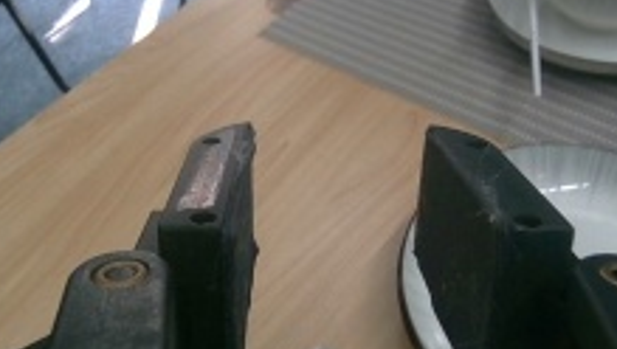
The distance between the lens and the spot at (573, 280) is 7.2 centimeters.
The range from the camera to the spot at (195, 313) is 7.7 centimeters.
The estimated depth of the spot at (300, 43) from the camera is 50.9 centimeters.
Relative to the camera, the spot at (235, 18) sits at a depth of 54.1 centimeters.
